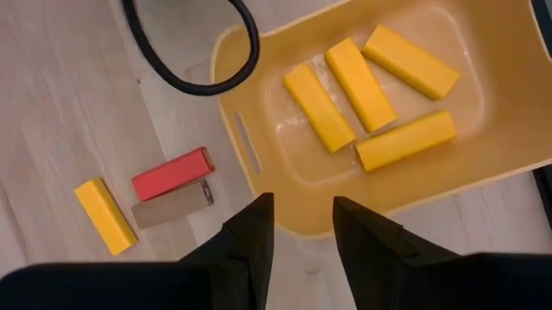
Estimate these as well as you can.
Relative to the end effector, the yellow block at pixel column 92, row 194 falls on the left.
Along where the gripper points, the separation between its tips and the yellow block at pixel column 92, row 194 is 5.6in.
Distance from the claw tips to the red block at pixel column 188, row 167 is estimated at 6.7in.
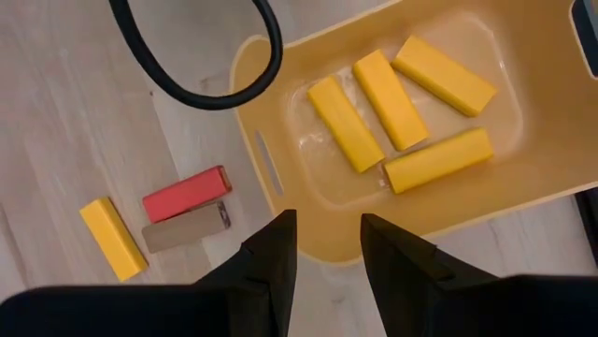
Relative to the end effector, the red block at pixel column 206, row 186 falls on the left.
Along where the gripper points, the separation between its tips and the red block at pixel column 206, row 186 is 5.4in.
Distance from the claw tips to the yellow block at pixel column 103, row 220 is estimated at 9.7in.
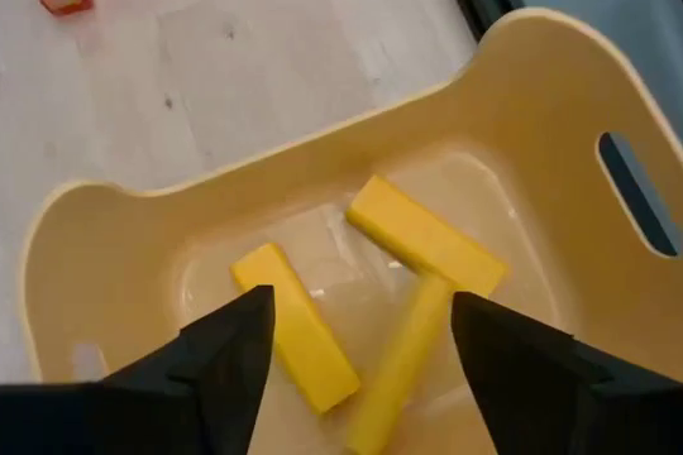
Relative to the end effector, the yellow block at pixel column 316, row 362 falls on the left.
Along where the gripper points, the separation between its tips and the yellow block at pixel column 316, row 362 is 2.0in.
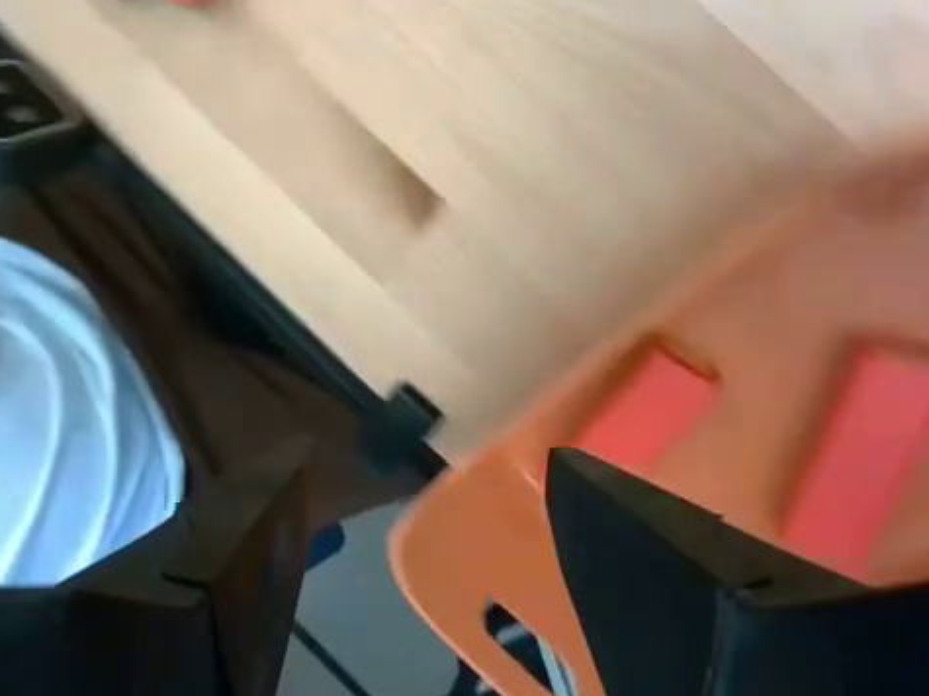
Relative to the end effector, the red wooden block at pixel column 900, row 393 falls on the right.
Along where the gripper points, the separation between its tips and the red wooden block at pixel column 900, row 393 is 2.8in.
